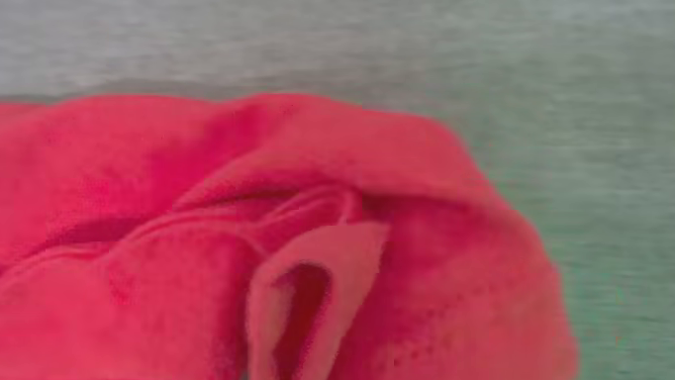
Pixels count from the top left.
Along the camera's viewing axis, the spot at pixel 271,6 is 12 cm out.
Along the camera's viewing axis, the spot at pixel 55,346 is 13 cm out.
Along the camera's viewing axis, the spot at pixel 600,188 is 11 cm out.
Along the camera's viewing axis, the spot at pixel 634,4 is 11 cm out.
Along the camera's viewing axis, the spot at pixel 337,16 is 12 cm out.
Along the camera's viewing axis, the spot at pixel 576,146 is 11 cm out.
